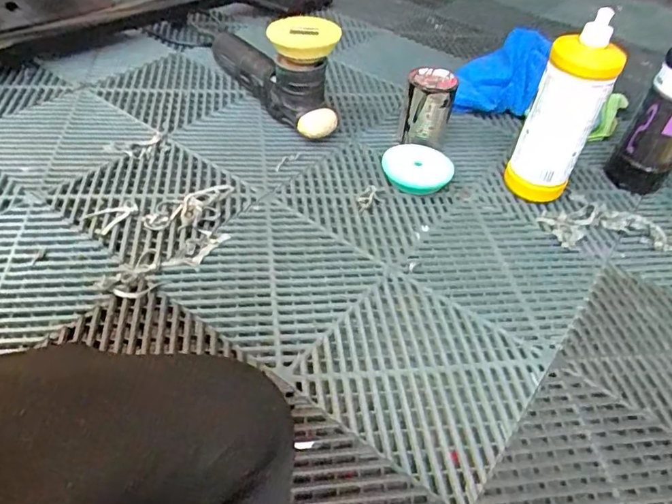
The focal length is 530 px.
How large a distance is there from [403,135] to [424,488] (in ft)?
1.722

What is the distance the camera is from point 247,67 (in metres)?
0.852

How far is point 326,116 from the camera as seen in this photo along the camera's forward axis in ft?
2.562

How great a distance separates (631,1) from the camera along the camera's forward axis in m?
1.830

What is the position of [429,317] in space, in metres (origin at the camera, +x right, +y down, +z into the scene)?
(0.103, 0.072, 0.588)

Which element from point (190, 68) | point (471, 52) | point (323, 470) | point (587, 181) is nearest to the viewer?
point (323, 470)

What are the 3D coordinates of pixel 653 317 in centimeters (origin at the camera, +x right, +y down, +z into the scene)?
(36.9, 7.6, 61.8)

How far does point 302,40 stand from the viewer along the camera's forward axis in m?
0.720

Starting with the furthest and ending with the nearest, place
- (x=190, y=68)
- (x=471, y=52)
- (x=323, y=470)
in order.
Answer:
1. (x=471, y=52)
2. (x=190, y=68)
3. (x=323, y=470)

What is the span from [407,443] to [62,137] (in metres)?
0.631

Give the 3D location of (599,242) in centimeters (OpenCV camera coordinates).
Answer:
(34.8, -1.2, 70.1)

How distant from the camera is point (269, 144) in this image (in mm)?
791

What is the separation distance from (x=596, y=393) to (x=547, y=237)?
0.764ft

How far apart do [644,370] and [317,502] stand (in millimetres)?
370

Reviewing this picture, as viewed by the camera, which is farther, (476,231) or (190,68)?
(190,68)

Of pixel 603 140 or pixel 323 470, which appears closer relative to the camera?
pixel 323 470

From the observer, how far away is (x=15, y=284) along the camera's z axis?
558mm

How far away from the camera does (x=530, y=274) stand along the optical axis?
643 mm

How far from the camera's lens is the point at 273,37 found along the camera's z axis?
29.20 inches

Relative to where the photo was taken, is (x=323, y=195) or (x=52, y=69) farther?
(x=52, y=69)

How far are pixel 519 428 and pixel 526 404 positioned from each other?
0.029 m

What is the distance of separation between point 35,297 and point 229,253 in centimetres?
20.3

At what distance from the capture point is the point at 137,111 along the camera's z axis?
2.757 ft
